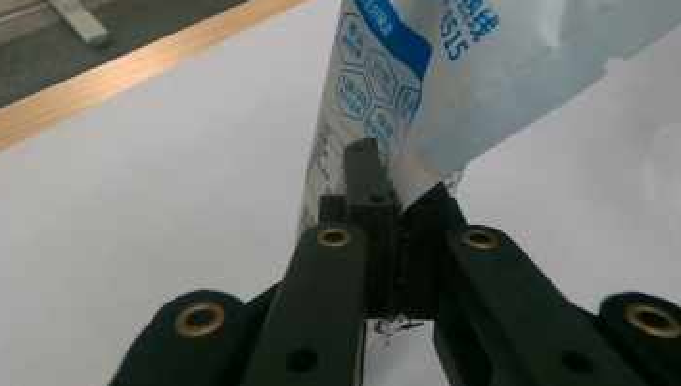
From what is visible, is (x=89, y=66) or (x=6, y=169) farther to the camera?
(x=89, y=66)

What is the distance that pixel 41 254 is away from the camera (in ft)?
0.69

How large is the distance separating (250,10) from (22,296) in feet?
0.90

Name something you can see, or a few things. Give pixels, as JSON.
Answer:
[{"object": "bag", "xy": [399, 79]}]

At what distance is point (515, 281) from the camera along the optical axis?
66 millimetres

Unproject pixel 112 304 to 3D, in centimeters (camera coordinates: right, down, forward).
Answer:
(-10.8, 5.3, 20.0)

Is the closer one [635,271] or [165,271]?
[165,271]

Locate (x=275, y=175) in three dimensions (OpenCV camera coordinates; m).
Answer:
(-0.038, -0.010, 0.249)

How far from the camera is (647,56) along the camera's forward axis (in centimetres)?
34.9

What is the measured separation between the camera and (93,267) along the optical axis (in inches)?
8.22

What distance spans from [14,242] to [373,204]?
0.21m

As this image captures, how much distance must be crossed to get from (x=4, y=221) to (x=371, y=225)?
0.732 ft

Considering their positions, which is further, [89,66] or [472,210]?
[89,66]

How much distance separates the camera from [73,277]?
0.21m

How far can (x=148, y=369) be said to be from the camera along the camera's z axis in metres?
0.05

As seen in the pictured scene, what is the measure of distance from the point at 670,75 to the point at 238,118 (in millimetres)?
354

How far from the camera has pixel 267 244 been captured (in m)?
0.22

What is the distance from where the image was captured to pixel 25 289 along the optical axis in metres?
0.20
